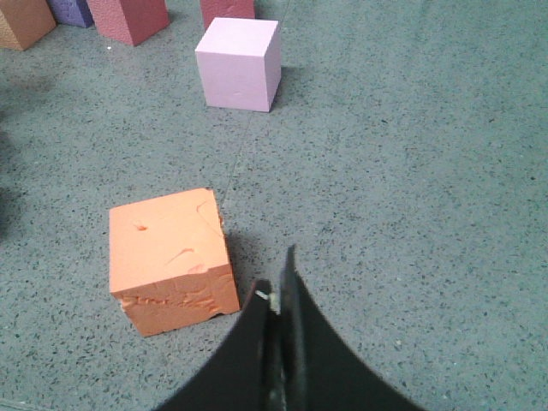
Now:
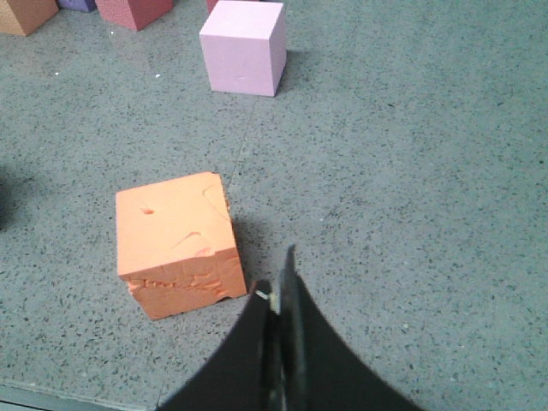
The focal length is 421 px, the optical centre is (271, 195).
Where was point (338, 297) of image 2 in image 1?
[331, 313]
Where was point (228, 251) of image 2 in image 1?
[221, 268]
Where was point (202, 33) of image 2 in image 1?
[198, 50]
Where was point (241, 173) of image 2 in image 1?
[235, 188]
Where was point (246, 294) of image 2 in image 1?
[239, 310]
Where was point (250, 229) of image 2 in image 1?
[244, 244]
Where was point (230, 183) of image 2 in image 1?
[225, 198]
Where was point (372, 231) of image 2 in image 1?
[366, 247]
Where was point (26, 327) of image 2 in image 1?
[17, 344]
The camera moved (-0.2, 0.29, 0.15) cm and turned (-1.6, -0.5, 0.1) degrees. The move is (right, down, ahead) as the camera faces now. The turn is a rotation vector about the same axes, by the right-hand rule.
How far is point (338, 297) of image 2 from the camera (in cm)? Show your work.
Same point in image 1: (331, 313)
Lens distortion: small
Corrected for the turn = (331, 313) rotated by (1.6, 0.5, -0.1) degrees = (334, 300)
Disparity in x = 334 - 338 = -4 px, too small to triangulate
Depth by eye ~ 26.9 cm
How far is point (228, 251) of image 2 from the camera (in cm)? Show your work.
Same point in image 1: (221, 268)
Lens distortion: small
Corrected for the turn = (221, 268) rotated by (1.6, 0.5, -0.1) degrees = (225, 256)
Disparity in y = 256 - 251 = 5 px, too small to triangulate
Depth by eye ~ 23.0 cm
